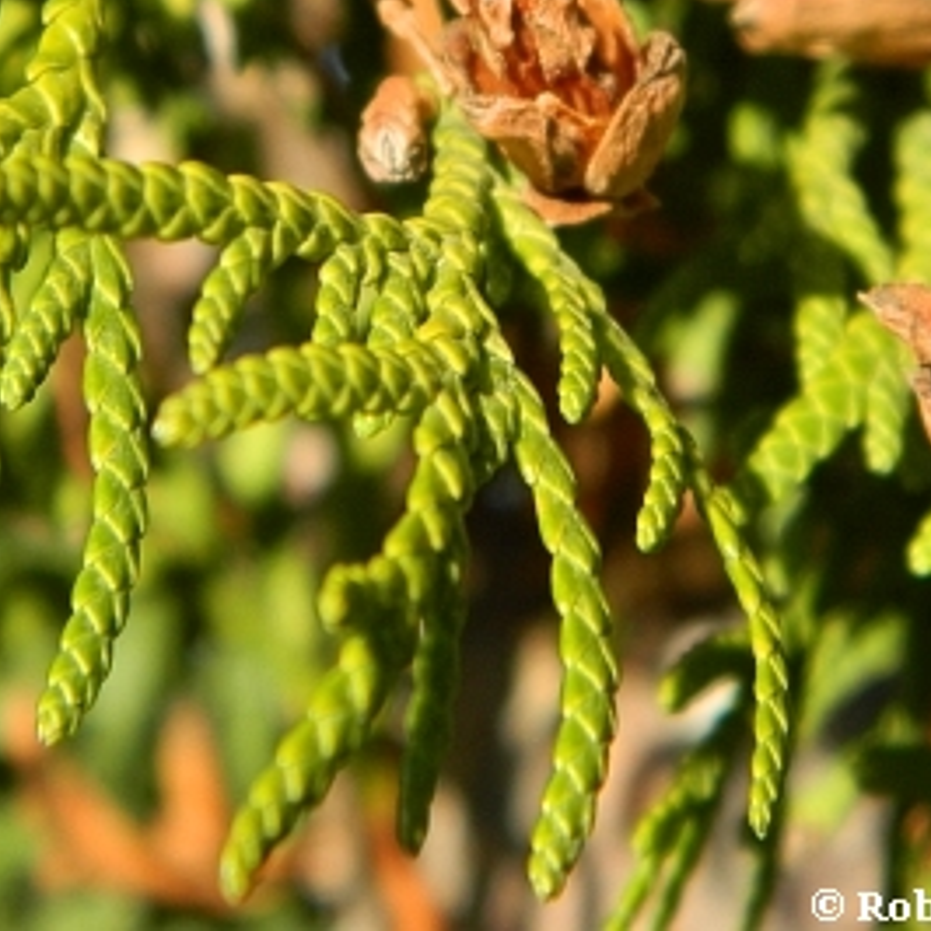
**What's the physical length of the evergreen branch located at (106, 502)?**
around 1.3 cm

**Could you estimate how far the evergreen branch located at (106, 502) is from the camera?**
around 9.3 cm

